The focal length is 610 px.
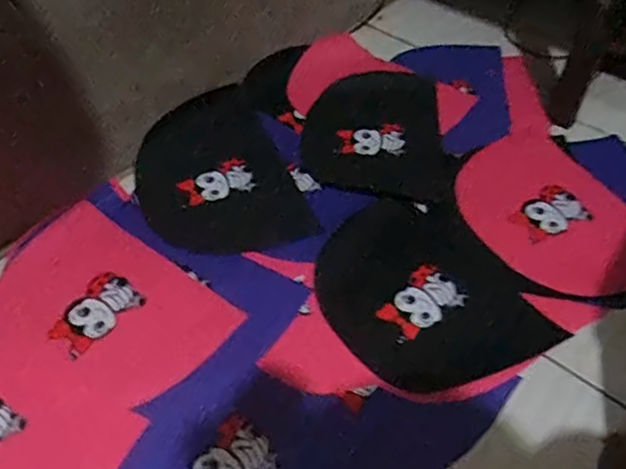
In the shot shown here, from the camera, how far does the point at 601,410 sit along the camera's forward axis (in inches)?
24.43

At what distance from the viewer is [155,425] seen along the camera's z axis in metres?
0.622

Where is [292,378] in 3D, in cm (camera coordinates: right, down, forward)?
(-2.2, 15.5, 65.4)

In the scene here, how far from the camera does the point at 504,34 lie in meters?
1.120

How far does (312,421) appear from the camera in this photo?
2.056ft

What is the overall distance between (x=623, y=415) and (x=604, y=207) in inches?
12.39

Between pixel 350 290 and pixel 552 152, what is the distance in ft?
1.206

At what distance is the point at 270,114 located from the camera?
3.040 feet

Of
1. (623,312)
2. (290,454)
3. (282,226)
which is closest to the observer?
(290,454)

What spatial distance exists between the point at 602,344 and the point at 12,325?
26.18 inches

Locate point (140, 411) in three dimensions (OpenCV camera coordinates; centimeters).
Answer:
(-17.9, 18.3, 63.5)

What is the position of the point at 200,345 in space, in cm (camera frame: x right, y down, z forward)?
(-12.6, 12.5, 68.6)

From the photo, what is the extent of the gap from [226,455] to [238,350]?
119 millimetres

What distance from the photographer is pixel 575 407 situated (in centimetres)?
63.2

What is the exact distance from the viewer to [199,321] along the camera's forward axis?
2.319 ft

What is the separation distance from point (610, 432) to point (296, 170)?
0.504m

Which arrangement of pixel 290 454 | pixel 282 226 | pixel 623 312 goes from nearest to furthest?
pixel 290 454 → pixel 623 312 → pixel 282 226

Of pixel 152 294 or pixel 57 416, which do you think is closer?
pixel 57 416

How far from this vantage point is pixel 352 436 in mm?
616

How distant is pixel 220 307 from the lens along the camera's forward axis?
715 millimetres

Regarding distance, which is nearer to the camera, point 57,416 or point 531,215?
point 57,416

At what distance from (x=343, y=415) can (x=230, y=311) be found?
0.180 metres
